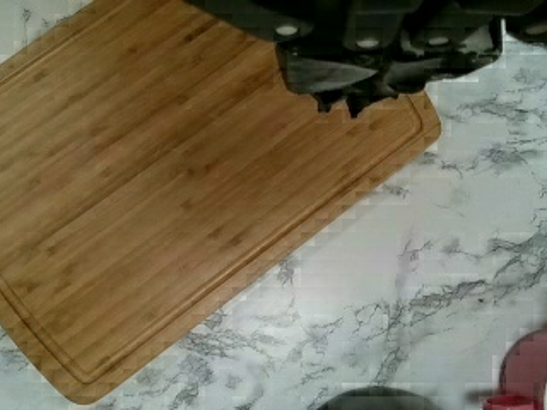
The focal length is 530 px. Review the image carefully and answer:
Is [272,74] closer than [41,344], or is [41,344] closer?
[41,344]

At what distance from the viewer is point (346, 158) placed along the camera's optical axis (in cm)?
47.1

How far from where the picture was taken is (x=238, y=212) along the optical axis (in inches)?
18.02

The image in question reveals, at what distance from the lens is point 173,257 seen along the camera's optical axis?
1.472ft

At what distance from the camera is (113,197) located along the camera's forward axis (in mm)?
454

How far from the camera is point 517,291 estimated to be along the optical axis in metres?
0.47

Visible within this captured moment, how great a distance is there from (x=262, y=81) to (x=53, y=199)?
0.21 m

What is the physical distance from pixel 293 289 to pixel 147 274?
0.412 feet

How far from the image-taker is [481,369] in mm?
458

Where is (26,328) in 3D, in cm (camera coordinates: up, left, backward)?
(-10.4, 20.7, -43.5)

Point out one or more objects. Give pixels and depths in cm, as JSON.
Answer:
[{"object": "bamboo cutting board", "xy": [159, 187], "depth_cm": 45.7}]

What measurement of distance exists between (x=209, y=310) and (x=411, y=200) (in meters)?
0.20

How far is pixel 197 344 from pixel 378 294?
0.530ft

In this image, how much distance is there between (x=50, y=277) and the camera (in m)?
0.44

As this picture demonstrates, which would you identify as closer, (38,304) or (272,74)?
(38,304)

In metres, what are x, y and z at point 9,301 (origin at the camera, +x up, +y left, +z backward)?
(-0.082, 0.223, -0.438)

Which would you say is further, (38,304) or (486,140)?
(486,140)

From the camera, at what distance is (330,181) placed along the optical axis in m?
0.47
